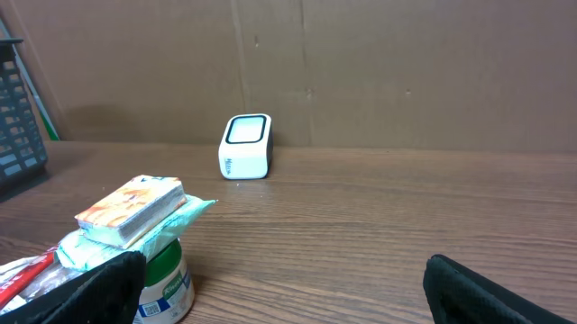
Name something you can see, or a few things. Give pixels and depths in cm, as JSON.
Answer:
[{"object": "tub", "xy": [167, 281], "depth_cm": 26.3}]

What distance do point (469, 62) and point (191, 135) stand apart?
62.2 centimetres

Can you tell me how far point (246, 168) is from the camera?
0.531 meters

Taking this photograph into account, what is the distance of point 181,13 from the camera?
0.621 m

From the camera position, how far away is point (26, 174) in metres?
0.585

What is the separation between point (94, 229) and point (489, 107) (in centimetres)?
61.0

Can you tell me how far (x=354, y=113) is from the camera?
597 mm

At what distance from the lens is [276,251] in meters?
0.364

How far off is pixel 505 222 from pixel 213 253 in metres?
0.374

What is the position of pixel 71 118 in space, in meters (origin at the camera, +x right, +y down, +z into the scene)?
(-0.653, -0.130, 0.883)

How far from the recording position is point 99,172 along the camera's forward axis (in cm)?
64.0

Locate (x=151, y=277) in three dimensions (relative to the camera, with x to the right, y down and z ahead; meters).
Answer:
(-0.117, 0.102, 0.253)

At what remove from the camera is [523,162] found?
499mm

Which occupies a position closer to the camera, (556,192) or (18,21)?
(556,192)

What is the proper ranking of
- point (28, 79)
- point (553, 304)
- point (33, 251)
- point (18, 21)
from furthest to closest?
point (28, 79)
point (18, 21)
point (33, 251)
point (553, 304)

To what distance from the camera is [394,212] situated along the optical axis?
0.410m

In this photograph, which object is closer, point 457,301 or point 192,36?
point 457,301

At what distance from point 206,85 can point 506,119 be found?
0.607 m
